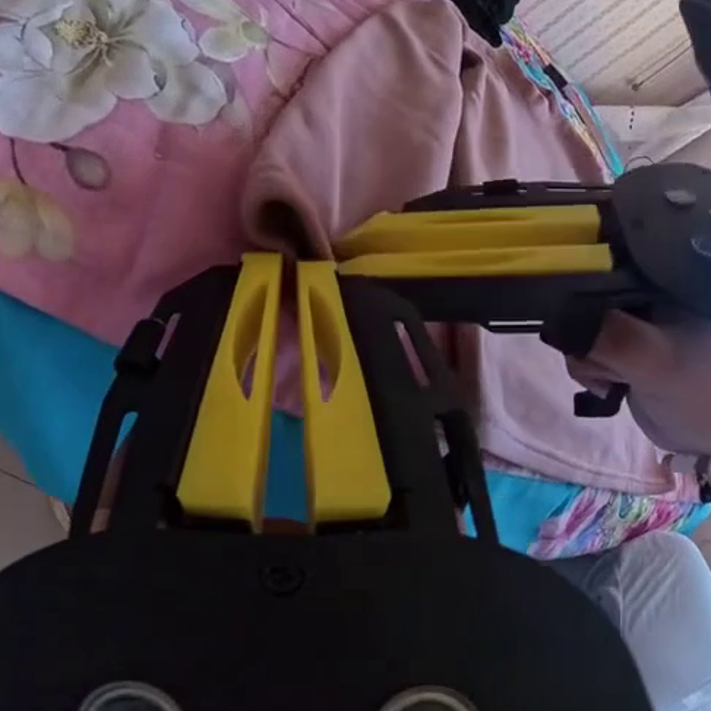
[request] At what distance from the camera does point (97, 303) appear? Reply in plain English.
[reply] Point (97, 303) lies at roughly 13 cm from the camera.
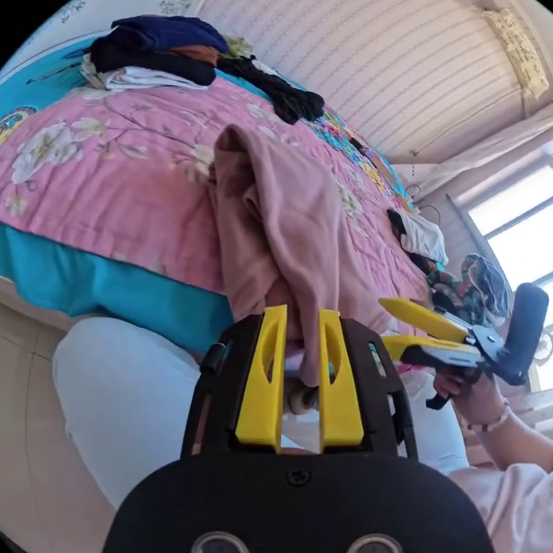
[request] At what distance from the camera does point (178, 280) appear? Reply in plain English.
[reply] Point (178, 280) lies at roughly 23 cm from the camera.
